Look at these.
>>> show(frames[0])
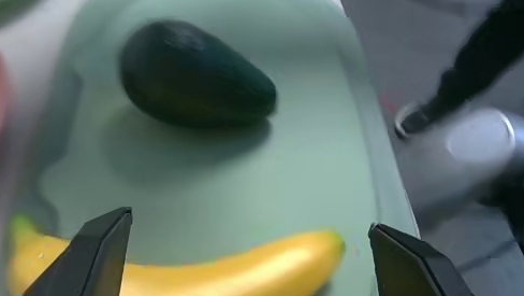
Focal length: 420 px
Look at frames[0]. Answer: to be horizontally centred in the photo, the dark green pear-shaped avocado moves right.
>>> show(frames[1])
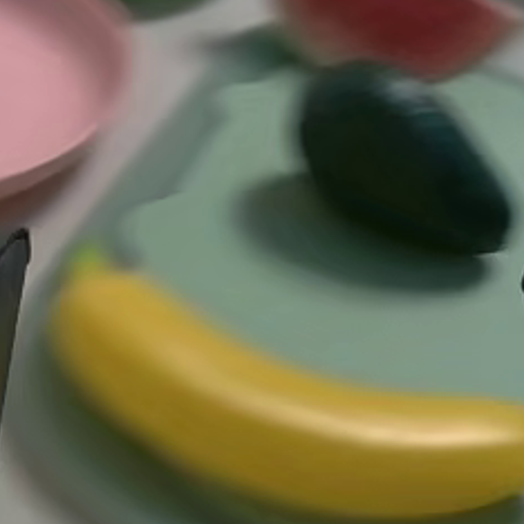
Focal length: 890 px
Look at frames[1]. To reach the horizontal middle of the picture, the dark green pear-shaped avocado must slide left.
